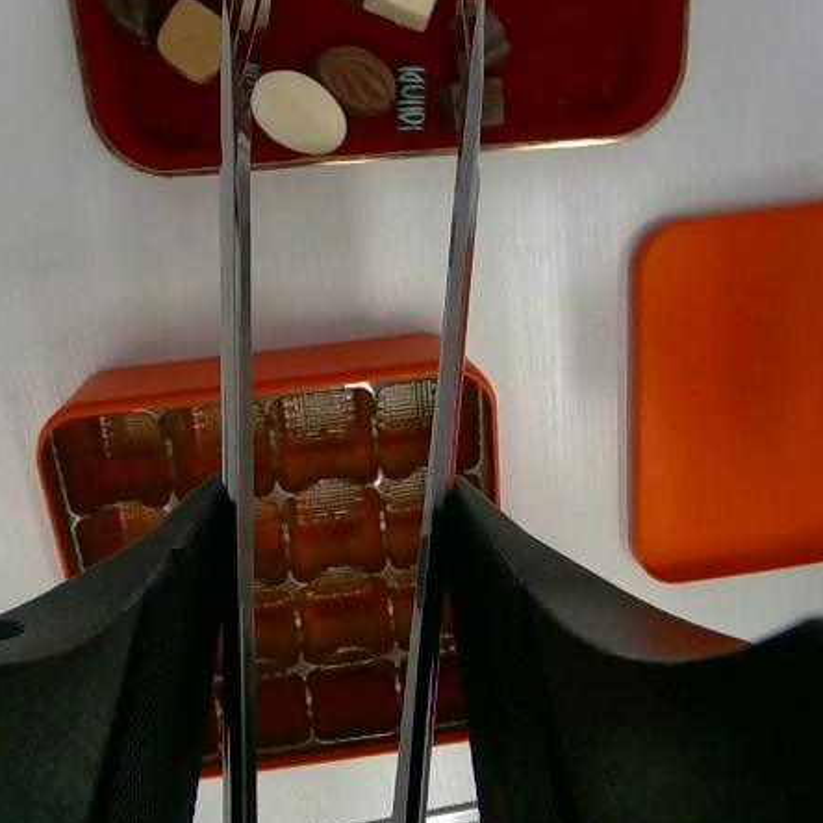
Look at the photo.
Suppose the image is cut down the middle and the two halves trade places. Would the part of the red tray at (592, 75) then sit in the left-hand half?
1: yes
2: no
1

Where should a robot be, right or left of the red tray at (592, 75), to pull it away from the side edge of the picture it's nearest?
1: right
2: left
2

